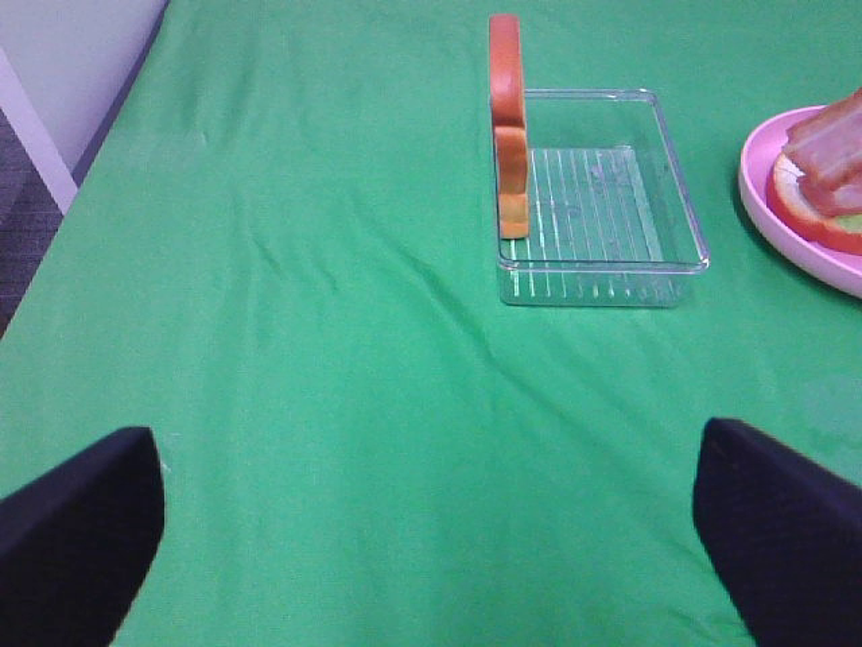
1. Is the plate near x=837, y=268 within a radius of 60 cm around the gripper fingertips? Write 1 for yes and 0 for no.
1
